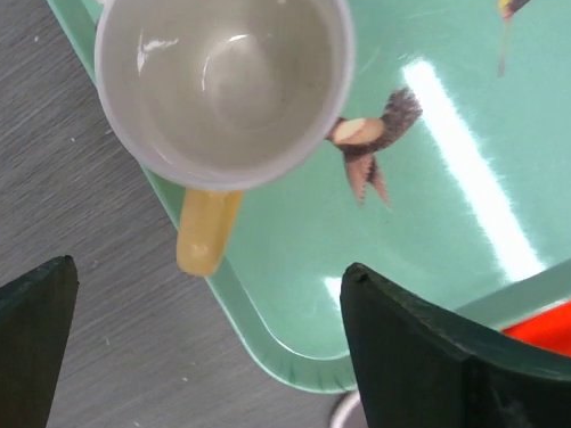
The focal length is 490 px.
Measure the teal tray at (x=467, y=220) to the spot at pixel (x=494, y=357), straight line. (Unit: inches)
approximately 7.4 inches

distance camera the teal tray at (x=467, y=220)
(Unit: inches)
approximately 10.3 inches

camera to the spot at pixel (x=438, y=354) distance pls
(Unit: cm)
approximately 9.2 centimeters

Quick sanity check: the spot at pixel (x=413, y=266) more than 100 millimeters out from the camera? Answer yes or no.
yes

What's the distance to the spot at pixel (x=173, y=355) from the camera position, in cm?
approximately 28.2 centimeters

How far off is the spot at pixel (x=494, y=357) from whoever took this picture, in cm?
approximately 8.3 centimeters

